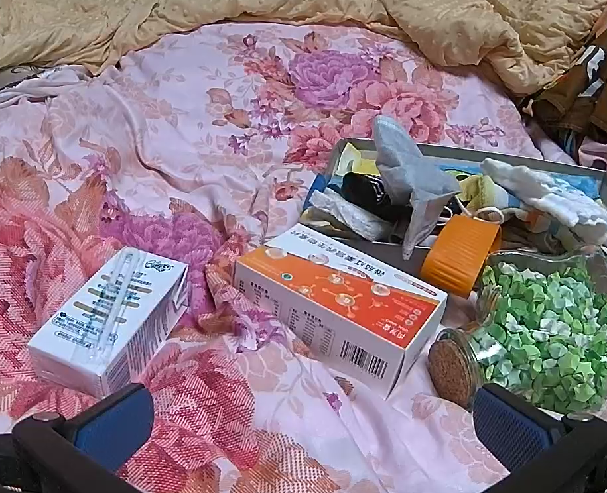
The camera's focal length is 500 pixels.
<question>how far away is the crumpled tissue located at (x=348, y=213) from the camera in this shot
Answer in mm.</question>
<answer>382</answer>
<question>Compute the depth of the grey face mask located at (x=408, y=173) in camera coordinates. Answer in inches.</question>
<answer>13.7</answer>
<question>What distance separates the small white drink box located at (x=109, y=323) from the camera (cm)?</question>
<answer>26.8</answer>
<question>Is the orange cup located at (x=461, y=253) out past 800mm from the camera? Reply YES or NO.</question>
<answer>NO</answer>
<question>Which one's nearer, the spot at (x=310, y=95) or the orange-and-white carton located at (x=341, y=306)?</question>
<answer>orange-and-white carton located at (x=341, y=306)</answer>
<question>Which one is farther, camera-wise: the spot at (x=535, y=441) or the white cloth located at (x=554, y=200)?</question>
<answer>white cloth located at (x=554, y=200)</answer>
